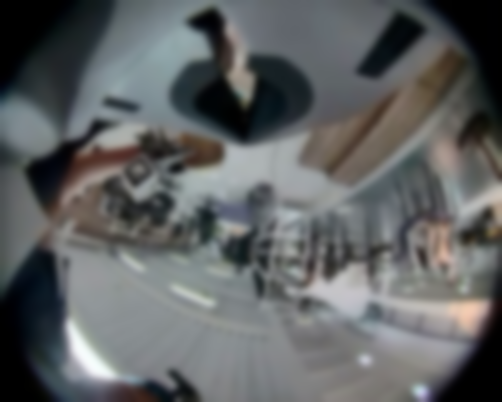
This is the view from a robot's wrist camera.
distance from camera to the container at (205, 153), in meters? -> about 0.3 metres
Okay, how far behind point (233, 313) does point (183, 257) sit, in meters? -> about 2.4 metres
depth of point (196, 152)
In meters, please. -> about 0.3 metres
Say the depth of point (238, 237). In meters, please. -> about 3.3 metres
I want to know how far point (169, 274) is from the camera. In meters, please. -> about 3.4 metres
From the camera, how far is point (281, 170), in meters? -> about 1.5 metres
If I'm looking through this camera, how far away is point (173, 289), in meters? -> about 2.2 metres
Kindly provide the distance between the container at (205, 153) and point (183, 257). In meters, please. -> about 6.0 metres
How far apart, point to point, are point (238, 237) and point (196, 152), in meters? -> about 3.2 metres
